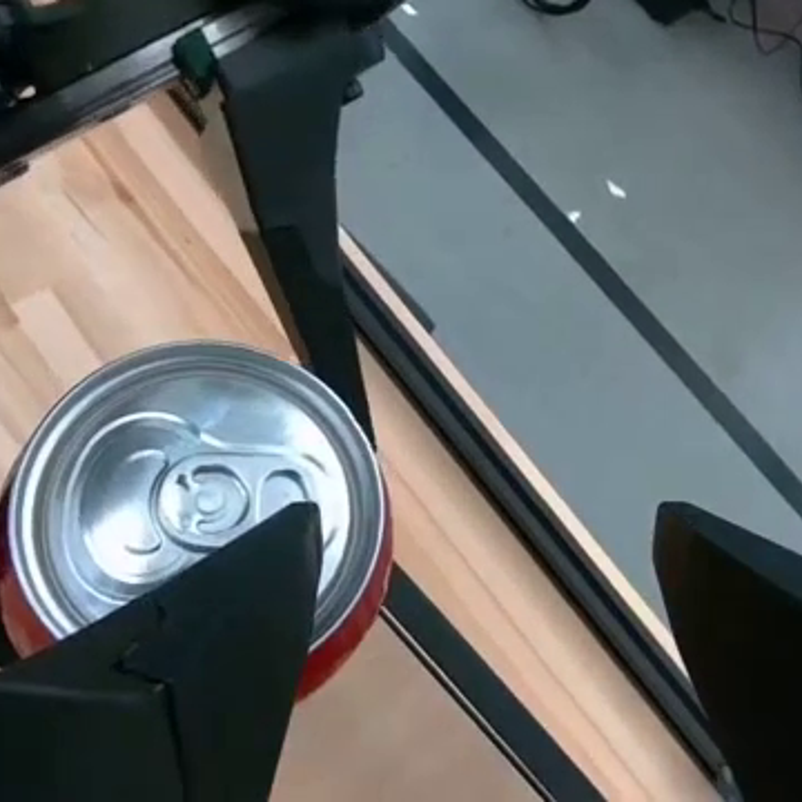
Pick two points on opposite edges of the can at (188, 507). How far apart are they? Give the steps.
Real size ≈ 5.8 cm
Opposite edges: (10, 481), (389, 538)
Apparent size = √((389 − 10)² + (538 − 481)²) = 383 px
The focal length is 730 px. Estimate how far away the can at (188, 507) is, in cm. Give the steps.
Depth = focal length × real size / apparent size = 730 × 5.8 / 383 = 11.1 cm
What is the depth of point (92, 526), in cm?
10.8
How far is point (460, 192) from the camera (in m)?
1.663
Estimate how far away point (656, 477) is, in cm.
149.5
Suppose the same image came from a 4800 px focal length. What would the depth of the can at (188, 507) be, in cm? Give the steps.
Depth = focal length × real size / apparent size = 4800 × 5.8 / 383 = 72.7 cm
